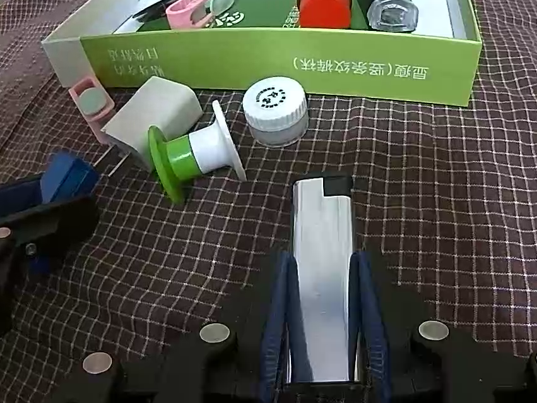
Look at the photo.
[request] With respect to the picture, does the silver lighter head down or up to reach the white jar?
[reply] up
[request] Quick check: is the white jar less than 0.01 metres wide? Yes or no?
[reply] no
